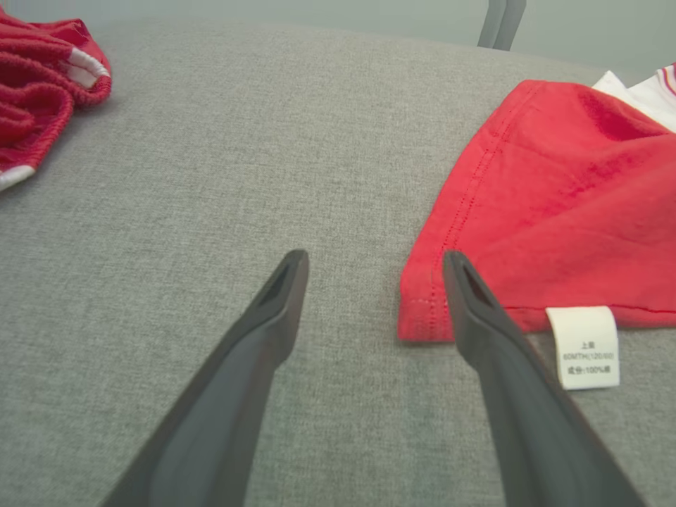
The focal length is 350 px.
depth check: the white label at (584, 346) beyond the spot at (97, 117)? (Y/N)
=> N
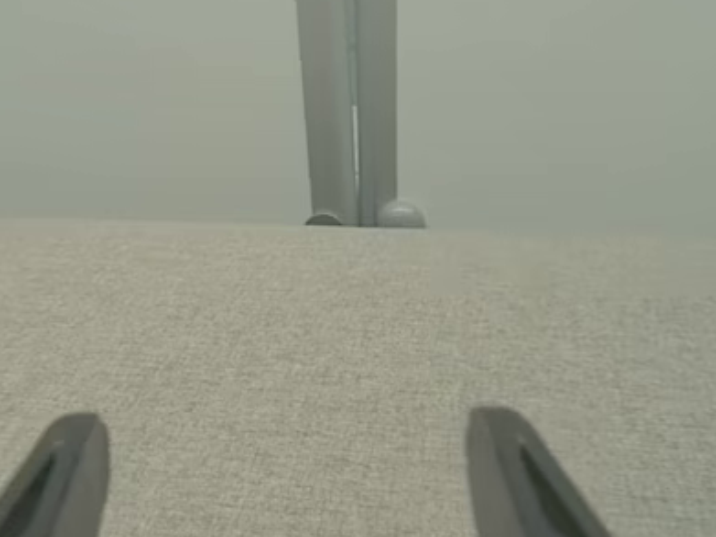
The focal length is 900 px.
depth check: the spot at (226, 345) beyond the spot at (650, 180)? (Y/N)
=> N
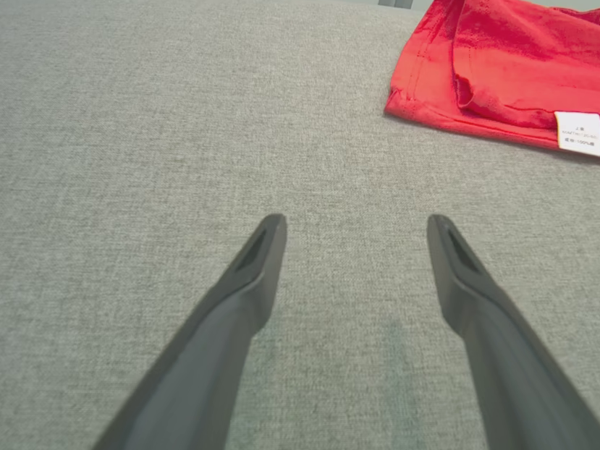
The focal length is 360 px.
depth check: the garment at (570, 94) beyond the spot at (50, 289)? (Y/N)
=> Y
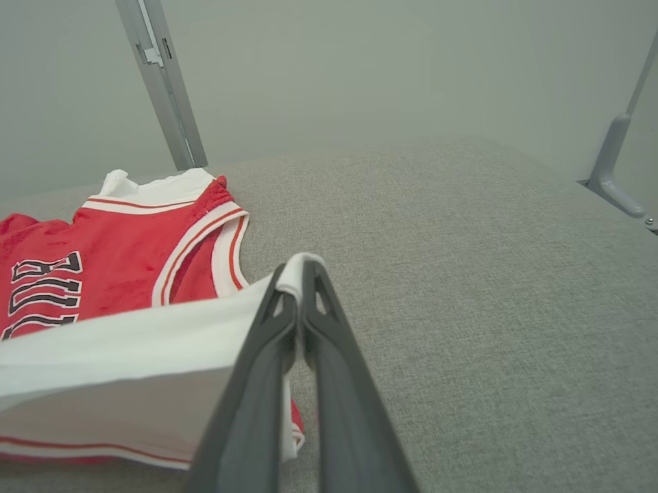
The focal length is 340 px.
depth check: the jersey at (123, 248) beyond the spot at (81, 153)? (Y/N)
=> N
